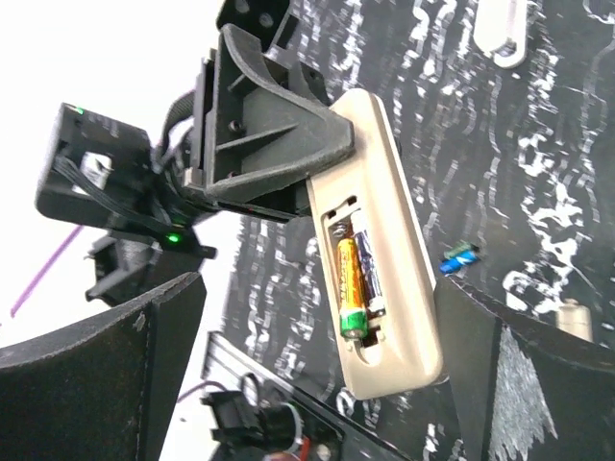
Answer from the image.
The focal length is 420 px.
Question: Depth-wise, which is further back, the remote control located at column 404, row 279 or the point at column 248, row 144?
Answer: point at column 248, row 144

Question: depth from camera for the point at column 541, row 214
I need it in inches. Leave out the unit.
Answer: 14.4

Question: How far away from the viewer does the point at column 267, row 144 sit in inches? Leave out the unit.
Answer: 8.2

Question: In terms of depth, which comes first from the camera: the point at column 375, row 370 or the point at column 18, row 112?
Answer: point at column 375, row 370

Question: How far away from the viewer does the point at column 608, row 85 sit in inches? Leave out the unit.
Answer: 13.2

Question: What's the camera depth reading for the point at column 223, row 348 in inches? Leave out the unit.
Answer: 31.9

Question: what's the real distance the point at column 375, row 370 to the remote control located at column 404, row 279
I need it in inches. Leave out the unit.
Answer: 1.4

